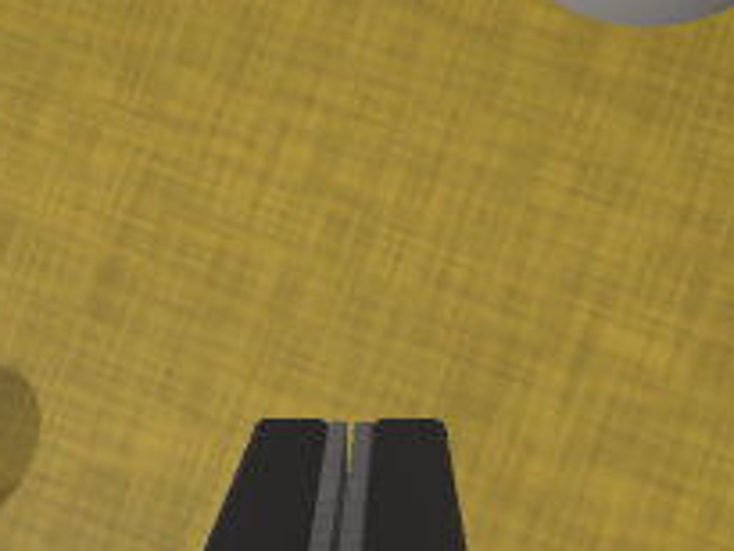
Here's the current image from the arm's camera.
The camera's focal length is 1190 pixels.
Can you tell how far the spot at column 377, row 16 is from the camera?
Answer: 8.5 inches
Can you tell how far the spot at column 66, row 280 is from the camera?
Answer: 9.1 inches
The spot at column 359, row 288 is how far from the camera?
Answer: 8.7 inches
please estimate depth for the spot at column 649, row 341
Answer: 8.3 inches
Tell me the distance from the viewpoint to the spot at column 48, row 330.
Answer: 9.2 inches
